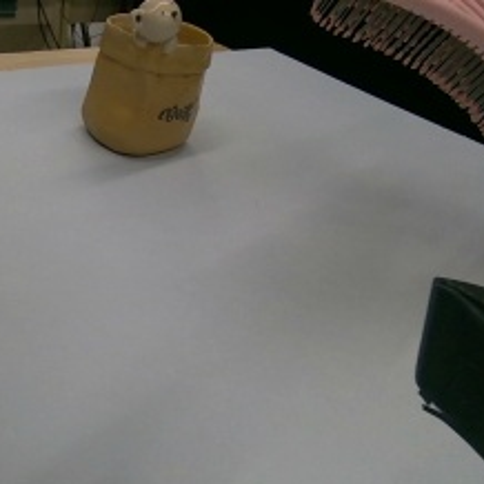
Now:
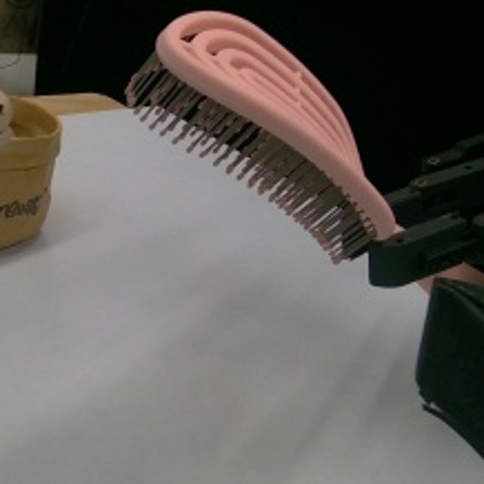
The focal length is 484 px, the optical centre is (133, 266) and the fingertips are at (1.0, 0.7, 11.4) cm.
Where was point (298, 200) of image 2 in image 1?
[456, 81]
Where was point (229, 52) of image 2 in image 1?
out of view
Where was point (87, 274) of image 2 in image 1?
[233, 175]
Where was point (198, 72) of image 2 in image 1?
out of view
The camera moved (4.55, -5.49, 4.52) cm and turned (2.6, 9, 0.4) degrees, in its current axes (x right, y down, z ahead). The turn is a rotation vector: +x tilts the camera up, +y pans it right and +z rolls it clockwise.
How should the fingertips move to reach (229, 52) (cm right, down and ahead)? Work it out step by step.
Same point in image 1: out of view, so can't triangulate
Depth by eye ≈ 17.0 cm
Right of the camera = (x - centre x) * depth / focal length = (229 - 133) * 17.0 / 484 = 3.4 cm
Down from the camera = (y - centre y) * depth / focal length = (52 - 266) * 17.0 / 484 = -7.5 cm
From the fingertips = (right, down, depth) - fingertips = (3.4, -7.5, 17.0) - (1.0, 0.7, 11.4) = (2.4, -8.2, 5.6) cm
If I closed now, would that point be between the fingertips? no
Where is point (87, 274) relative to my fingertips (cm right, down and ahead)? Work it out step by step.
Same point in image 1: (233, 175)
Lens distortion: small
Without the rotation = (233, 175) rotated by (-2.6, -9, -0.4) degrees = (155, 199)
Shift in y = 199 - 274 = -75 px
Pixels from centre = 199 - 266 = -67 px
Depth = (focal length * move down - pixels from centre * move ahead) / shift = (484 * (-5.49) - (-67) * 4.52) / (-75) = (-2657.16 - (-302.84)) / (-75) = -2354.32 / (-75) = 31.4 cm
Right of the camera = (x - centre x) * depth / focal length = (87 - 133) * 31.4 / 484 = -3.0 cm
Down from the camera = (y - centre y) * depth / focal length = (274 - 266) * 31.4 / 484 = 0.5 cm
From the fingertips = (right, down, depth) - fingertips = (-3.0, 0.5, 31.4) - (1.0, 0.7, 11.4) = (-4.0, -0.2, 20.0) cm
If I closed now, would that point be between the fingertips? no
